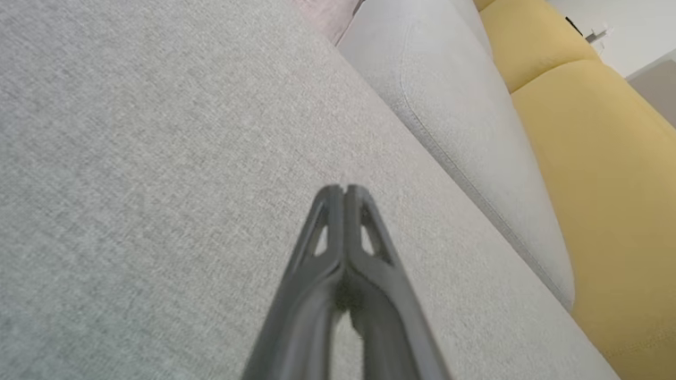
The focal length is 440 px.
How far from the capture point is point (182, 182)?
16.7 cm

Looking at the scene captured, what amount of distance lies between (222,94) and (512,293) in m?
0.296

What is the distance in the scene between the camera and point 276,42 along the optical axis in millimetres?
282

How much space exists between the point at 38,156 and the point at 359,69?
25.33 inches

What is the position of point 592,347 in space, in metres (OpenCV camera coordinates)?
(0.317, 0.196, 0.547)

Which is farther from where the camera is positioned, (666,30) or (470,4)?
(470,4)

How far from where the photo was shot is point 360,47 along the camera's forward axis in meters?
0.842

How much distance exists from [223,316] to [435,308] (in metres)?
0.145

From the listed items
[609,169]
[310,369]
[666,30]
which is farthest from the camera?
[666,30]

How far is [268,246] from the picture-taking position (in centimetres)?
18.4

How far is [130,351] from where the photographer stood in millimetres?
127

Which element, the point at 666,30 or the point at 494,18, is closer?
the point at 666,30

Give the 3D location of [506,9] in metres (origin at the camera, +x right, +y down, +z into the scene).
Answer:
(0.909, -0.976, 2.289)

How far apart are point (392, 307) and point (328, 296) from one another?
0.035ft

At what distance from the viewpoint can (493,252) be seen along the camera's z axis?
0.401m

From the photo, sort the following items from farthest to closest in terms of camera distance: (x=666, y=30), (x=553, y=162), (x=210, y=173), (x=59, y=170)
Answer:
(x=666, y=30) > (x=553, y=162) > (x=210, y=173) > (x=59, y=170)

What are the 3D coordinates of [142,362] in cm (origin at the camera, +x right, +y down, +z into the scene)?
(-5.7, 5.0, 12.9)

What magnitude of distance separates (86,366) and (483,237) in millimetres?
347

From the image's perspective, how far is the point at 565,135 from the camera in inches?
48.56

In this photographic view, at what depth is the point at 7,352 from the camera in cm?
10.7

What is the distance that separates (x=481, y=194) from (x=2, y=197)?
62.0 cm

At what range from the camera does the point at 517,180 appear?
2.499 ft

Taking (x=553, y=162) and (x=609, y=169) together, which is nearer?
(x=609, y=169)
